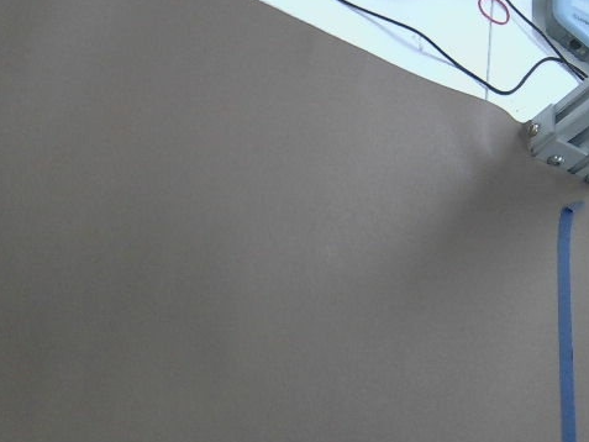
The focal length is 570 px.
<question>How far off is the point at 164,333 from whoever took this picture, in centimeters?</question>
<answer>Maybe 25.9 cm.</answer>
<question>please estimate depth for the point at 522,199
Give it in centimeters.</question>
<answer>Maybe 38.4 cm.</answer>
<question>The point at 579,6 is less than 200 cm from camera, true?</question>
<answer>Yes</answer>
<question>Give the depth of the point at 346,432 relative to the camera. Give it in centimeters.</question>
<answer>About 26.7 cm.</answer>
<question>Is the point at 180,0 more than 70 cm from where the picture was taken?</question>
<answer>No</answer>
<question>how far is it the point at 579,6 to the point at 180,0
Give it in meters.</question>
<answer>Around 0.541 m, point to point.</answer>
